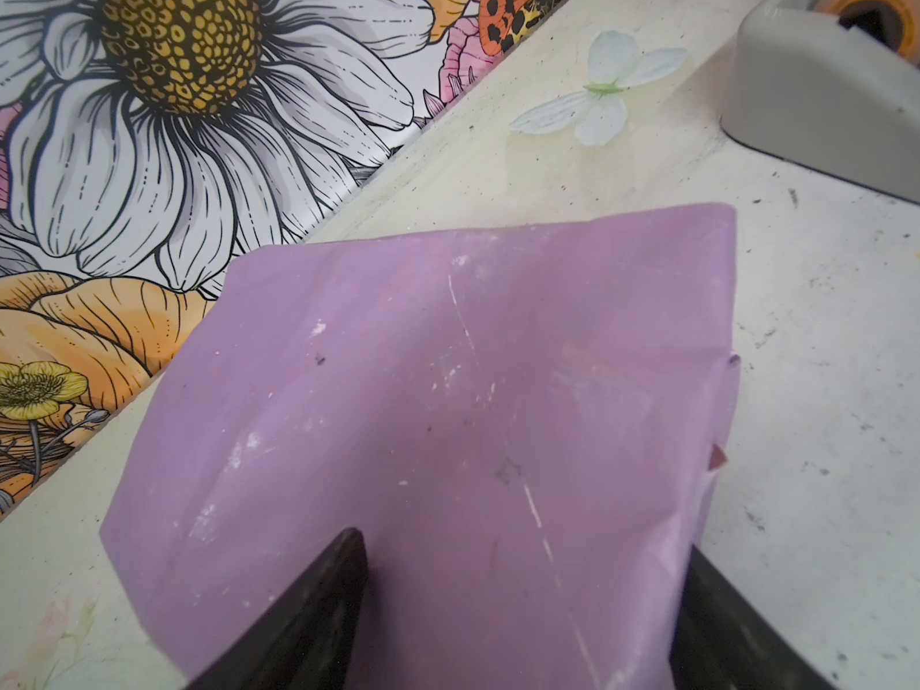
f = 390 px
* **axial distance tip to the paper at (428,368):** 36 millimeters
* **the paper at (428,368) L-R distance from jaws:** 24 millimeters left
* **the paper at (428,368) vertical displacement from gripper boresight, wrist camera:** 27 millimeters up
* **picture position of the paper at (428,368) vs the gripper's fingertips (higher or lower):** higher
